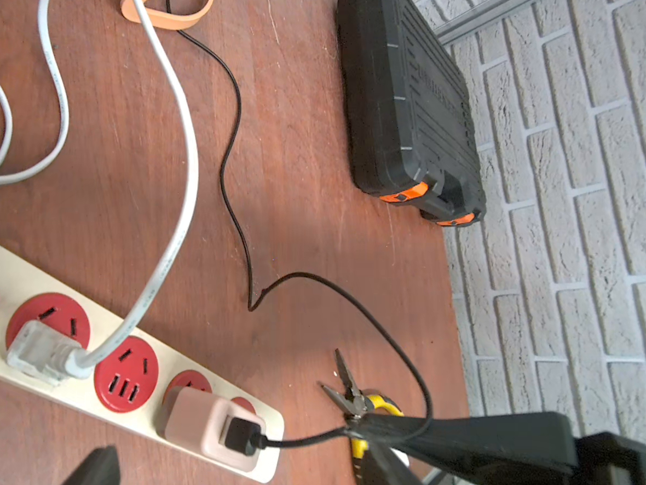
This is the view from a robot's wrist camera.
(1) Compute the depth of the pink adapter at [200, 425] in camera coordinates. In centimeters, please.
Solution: Measured from the camera, the pink adapter at [200, 425] is 16.9cm away.
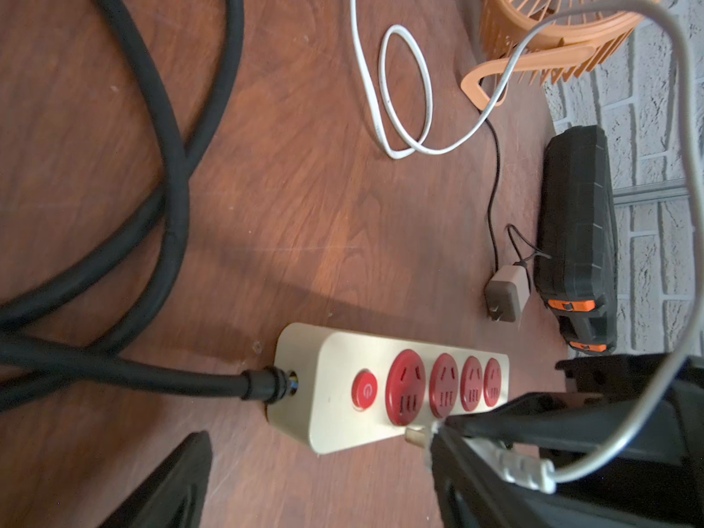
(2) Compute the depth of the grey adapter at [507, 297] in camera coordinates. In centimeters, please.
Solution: Measured from the camera, the grey adapter at [507, 297] is 30.4cm away.
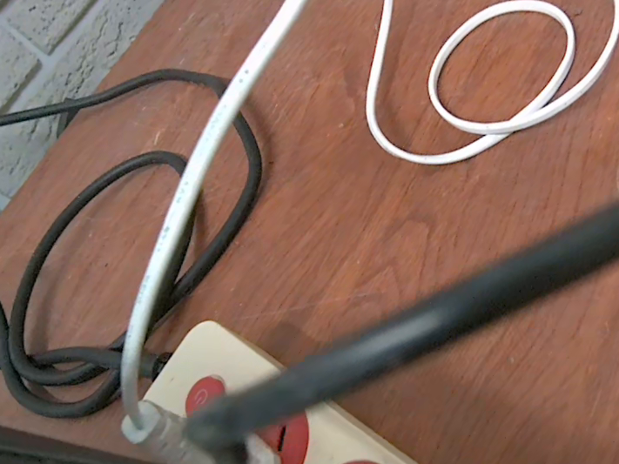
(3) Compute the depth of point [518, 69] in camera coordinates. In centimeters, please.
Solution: Measured from the camera, point [518, 69] is 25.4cm away.
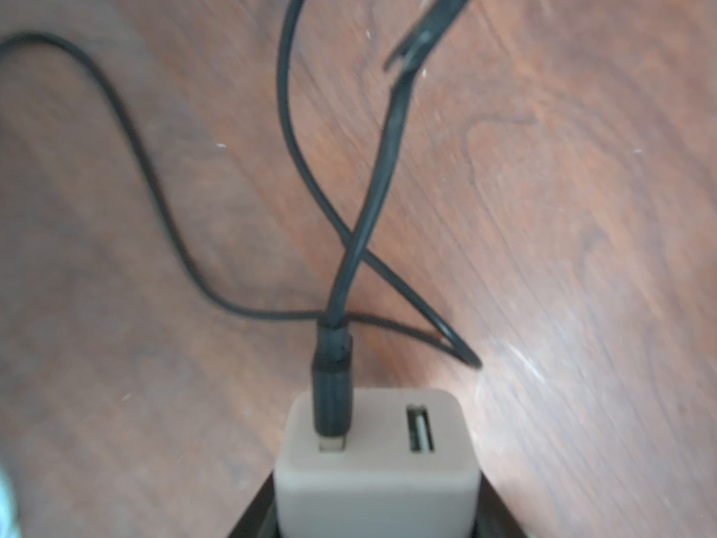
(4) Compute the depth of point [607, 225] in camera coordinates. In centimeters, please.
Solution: Measured from the camera, point [607, 225] is 10.8cm away.
